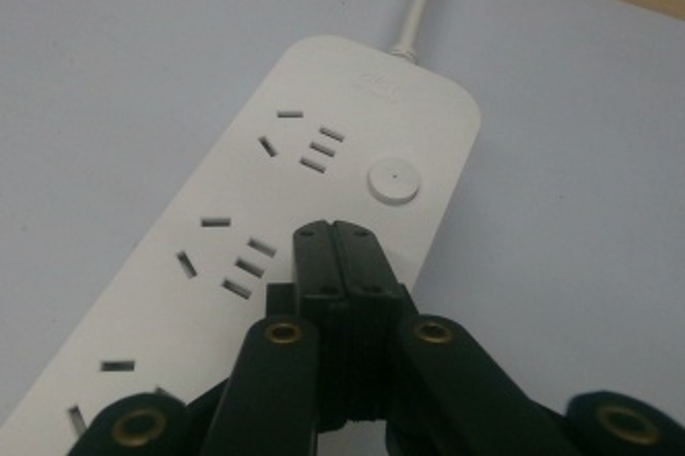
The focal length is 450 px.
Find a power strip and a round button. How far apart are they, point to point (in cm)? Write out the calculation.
Power strip: at (343, 145), depth ≈ 13.3 cm
Round button: at (395, 176), depth ≈ 12.8 cm
Gap across the image ≈ 1.7 cm
Depth gap = 13.3 − 12.8 = 0.5 cm
Straight-line distance = √(gap across the image² + depth gap²) = √(1.7² + 0.5²) = 1.8 cm
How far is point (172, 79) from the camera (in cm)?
17.9
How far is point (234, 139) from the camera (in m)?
0.132
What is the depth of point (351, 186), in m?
0.127
